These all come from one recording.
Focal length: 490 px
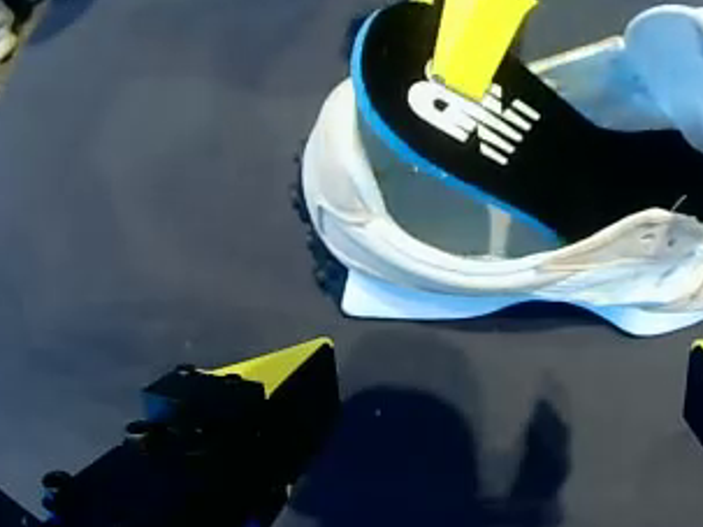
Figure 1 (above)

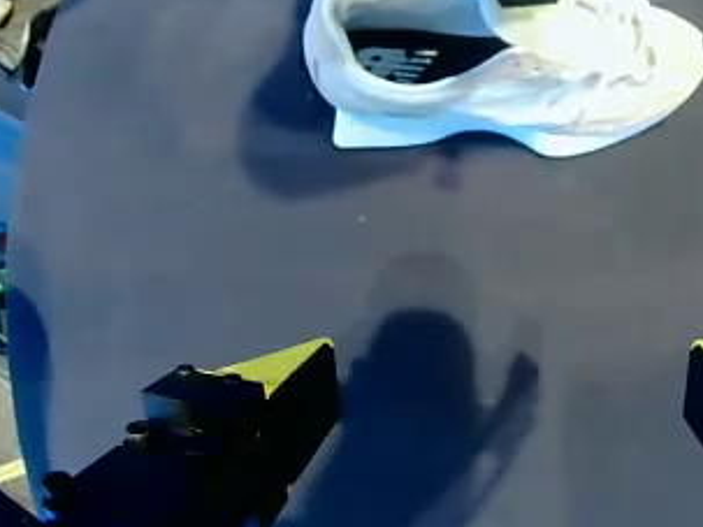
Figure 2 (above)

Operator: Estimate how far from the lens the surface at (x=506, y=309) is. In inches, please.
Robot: 12.7
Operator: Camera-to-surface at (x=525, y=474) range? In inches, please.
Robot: 12.4
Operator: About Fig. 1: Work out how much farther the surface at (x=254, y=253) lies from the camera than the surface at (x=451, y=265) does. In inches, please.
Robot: 4.0
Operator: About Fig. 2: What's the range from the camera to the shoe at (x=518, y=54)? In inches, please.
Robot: 8.7
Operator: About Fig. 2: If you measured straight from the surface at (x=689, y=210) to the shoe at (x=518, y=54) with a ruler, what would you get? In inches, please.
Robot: 8.0
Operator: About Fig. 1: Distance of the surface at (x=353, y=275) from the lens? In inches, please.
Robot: 9.2
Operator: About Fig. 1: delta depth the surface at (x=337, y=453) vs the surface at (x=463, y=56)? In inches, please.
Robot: 4.0
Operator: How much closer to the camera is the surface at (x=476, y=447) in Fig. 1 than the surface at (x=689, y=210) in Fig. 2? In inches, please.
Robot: 2.9
